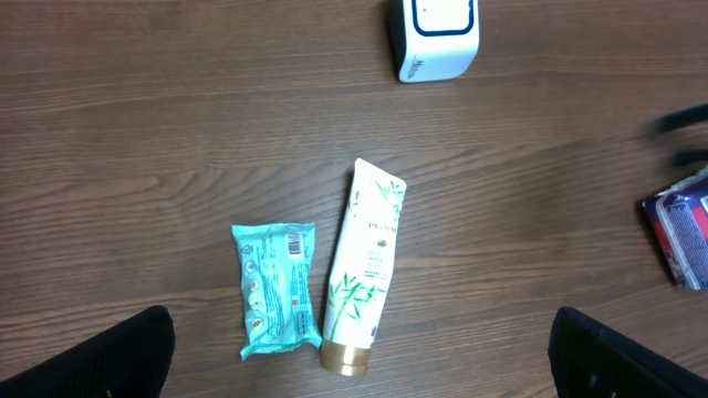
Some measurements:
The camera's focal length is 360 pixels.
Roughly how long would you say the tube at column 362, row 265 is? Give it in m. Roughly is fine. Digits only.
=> 0.20
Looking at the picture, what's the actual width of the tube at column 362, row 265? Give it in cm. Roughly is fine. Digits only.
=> 6
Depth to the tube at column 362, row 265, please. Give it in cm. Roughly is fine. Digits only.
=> 36
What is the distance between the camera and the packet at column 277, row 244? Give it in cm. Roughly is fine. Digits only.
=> 37
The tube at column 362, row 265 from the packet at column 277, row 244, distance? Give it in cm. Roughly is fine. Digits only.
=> 9
